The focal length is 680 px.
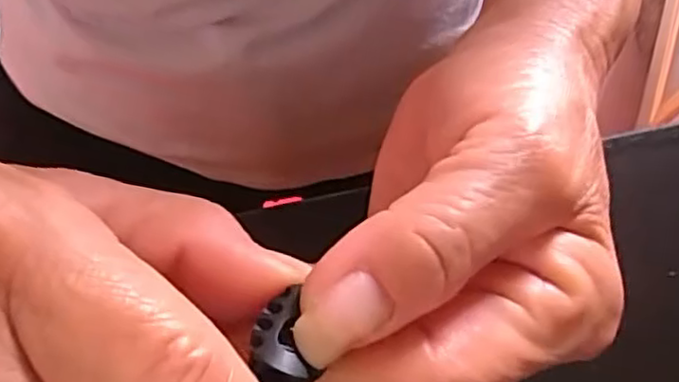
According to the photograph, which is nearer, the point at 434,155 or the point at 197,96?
the point at 434,155

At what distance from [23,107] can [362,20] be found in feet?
0.79

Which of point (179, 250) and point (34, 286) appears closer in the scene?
point (34, 286)

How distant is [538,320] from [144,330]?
0.274 ft

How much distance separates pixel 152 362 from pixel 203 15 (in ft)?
0.72

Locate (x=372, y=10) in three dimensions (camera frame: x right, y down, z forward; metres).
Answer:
(0.014, -0.083, 0.318)

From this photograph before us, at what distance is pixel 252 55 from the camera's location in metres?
0.31

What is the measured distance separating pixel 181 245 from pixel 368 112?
225 mm

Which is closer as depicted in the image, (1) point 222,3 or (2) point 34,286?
(2) point 34,286

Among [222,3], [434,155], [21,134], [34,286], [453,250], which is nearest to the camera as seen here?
[34,286]

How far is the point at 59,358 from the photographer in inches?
3.95

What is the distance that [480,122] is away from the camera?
0.15 metres

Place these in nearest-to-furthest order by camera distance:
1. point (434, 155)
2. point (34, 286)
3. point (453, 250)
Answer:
point (34, 286), point (453, 250), point (434, 155)

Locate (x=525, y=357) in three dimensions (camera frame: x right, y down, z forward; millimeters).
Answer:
(39, 35, 144)

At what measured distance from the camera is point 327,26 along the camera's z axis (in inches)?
12.32

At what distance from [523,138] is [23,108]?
0.37 meters

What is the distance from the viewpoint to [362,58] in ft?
1.08

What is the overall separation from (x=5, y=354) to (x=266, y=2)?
0.23 m

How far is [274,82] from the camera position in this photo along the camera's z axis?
31.9 centimetres

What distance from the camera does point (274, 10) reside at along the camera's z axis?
0.30 metres

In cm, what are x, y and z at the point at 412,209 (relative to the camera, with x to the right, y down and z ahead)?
(1.4, 0.4, 13.7)

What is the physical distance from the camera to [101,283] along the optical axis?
0.344 ft

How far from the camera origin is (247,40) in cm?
30.2
